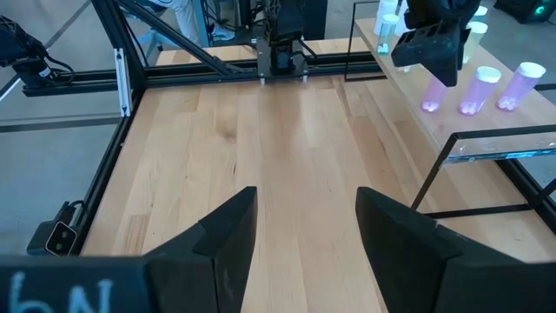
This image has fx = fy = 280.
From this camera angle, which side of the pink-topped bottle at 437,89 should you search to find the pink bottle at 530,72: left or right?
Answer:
Right
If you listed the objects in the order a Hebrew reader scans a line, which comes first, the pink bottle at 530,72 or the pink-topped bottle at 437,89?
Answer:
The pink bottle
